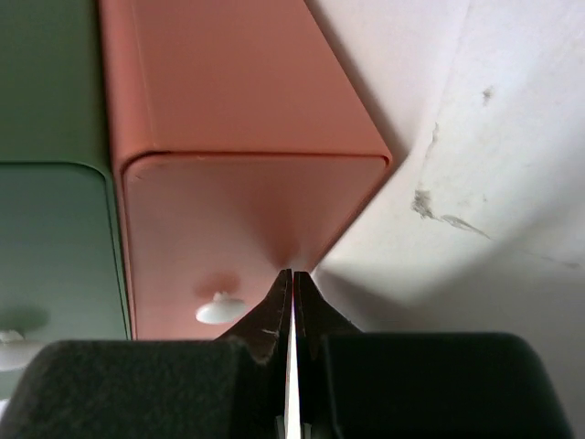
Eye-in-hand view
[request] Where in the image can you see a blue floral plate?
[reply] I don't see the blue floral plate anywhere in the frame.
[request] orange-red drawer visible? (yes/no)
[reply] yes
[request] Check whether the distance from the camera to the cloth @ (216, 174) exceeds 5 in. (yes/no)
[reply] I can't find the cloth in this picture.
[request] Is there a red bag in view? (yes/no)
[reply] no
